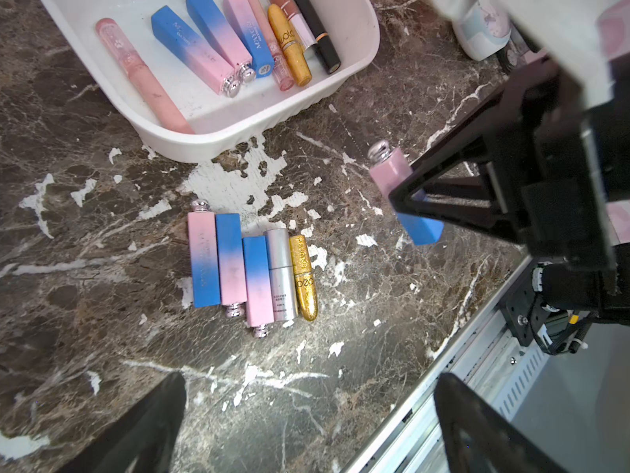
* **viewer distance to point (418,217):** 17.7 cm
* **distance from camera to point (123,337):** 19.3 cm
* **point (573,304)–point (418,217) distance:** 35.8 cm
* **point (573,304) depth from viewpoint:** 36.9 cm
